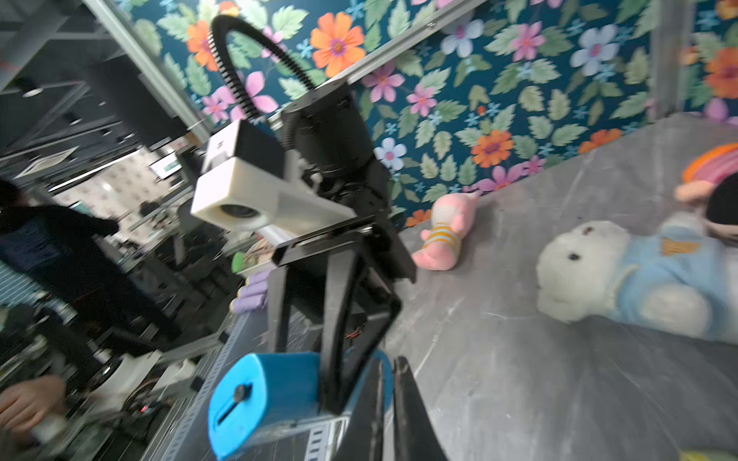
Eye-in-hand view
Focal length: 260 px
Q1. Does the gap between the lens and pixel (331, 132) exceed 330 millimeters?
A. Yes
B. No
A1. B.

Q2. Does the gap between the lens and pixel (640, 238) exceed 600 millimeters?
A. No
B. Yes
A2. A.

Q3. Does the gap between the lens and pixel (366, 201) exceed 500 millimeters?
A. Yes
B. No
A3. B.

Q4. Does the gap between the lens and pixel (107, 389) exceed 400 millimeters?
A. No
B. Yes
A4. B.

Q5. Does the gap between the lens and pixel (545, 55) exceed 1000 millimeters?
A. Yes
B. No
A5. B.

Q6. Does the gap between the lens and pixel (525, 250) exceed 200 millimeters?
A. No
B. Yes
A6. B.

